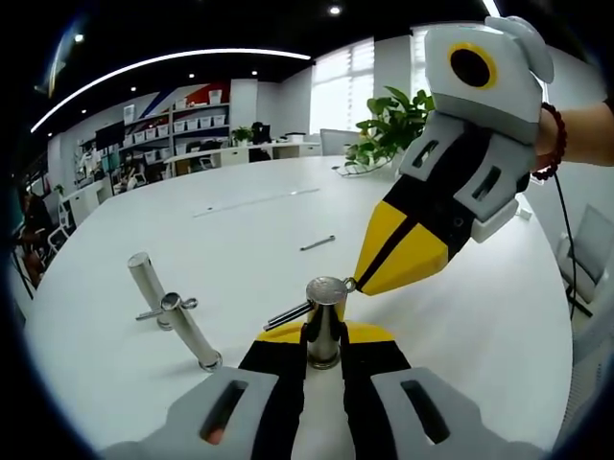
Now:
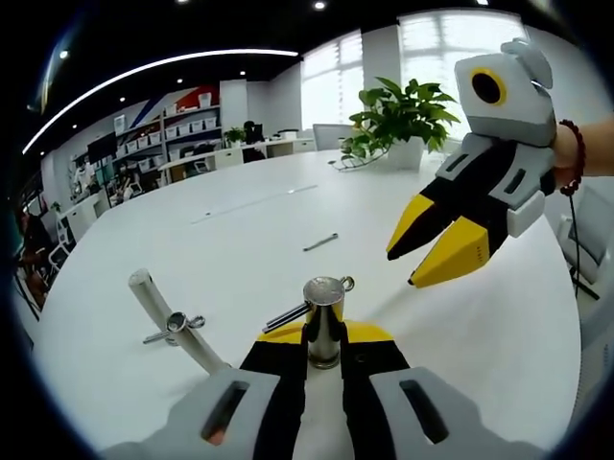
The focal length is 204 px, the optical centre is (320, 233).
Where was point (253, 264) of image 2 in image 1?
[250, 259]
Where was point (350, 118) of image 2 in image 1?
[357, 125]
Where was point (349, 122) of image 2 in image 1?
[356, 129]
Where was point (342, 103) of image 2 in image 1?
[350, 110]
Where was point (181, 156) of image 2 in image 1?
[188, 151]
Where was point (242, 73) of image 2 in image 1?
[254, 73]
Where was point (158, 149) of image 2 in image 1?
[165, 142]
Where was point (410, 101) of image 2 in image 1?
[416, 111]
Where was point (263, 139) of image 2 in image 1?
[270, 140]
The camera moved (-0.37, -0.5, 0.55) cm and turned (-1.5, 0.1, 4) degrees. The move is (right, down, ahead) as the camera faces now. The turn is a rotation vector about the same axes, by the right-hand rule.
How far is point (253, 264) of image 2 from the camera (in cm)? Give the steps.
Same point in image 1: (250, 259)
Lens distortion: small
Corrected for the turn = (250, 259) rotated by (1.5, -0.1, -4) degrees = (252, 258)
Shift in y = 258 − 264 = -6 px, too small to triangulate
Depth by eye ≈ 21.5 cm
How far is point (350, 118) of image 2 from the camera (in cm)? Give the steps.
Same point in image 1: (357, 125)
Lens distortion: too large to triangulate
Depth by eye ≈ 67.0 cm
